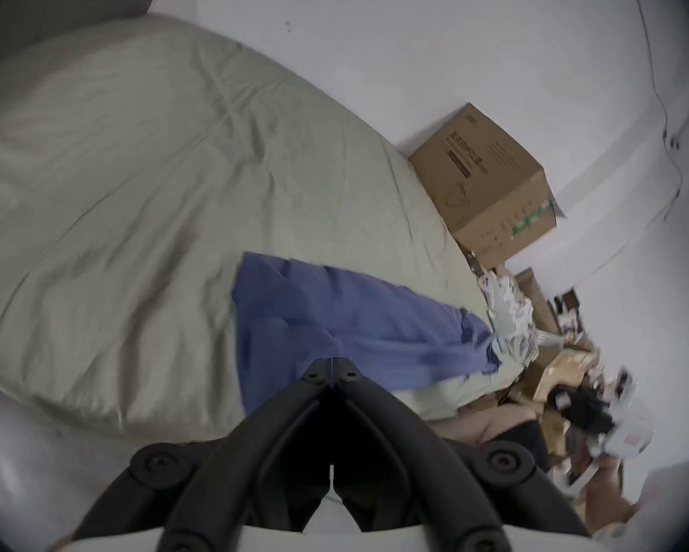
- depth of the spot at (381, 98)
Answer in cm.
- 99.6 centimeters
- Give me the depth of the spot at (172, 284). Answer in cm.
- 17.4 centimeters
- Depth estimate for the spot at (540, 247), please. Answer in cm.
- 220.1 centimeters
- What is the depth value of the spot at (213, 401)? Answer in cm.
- 15.6 centimeters
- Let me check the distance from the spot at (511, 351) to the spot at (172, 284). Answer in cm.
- 106.6 centimeters
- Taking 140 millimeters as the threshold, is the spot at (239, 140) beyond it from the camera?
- Yes
